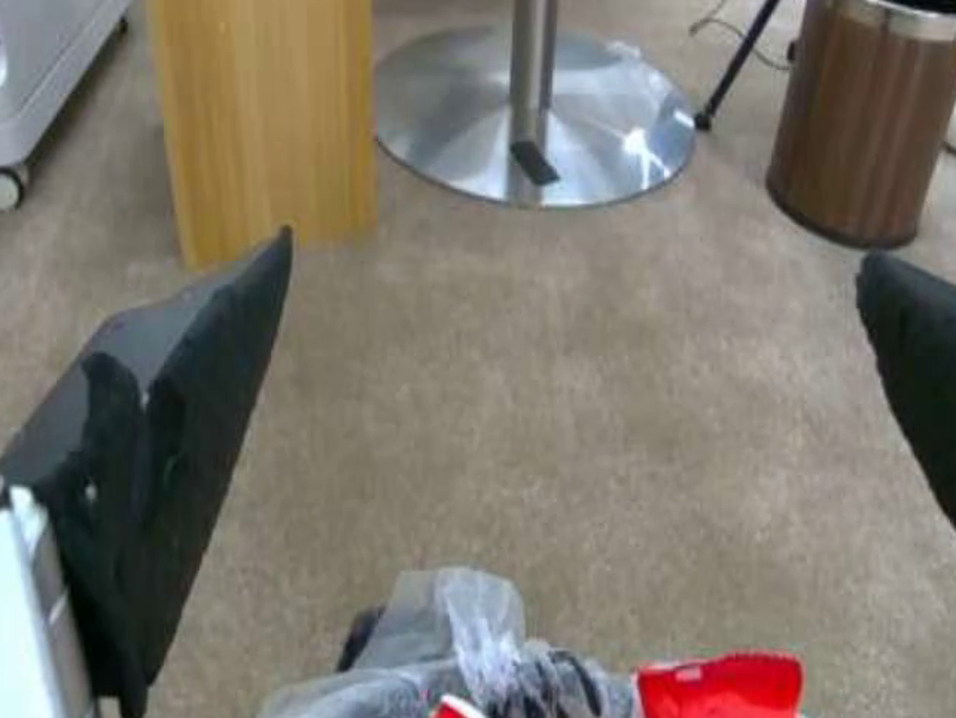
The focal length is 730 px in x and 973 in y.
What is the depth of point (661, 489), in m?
0.68
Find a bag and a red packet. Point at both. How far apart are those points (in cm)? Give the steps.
Bag: at (463, 660), depth ≈ 25.3 cm
Red packet: at (717, 697), depth ≈ 23.6 cm
Difference in the image plane ≈ 8.4 cm
Depth difference = 25.3 - 23.6 = 1.7 cm
Total distance = √(difference in the image plane² + depth difference²) = √(8.4² + 1.7²) = 8.6 cm
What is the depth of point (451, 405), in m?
0.73
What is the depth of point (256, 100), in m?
0.79
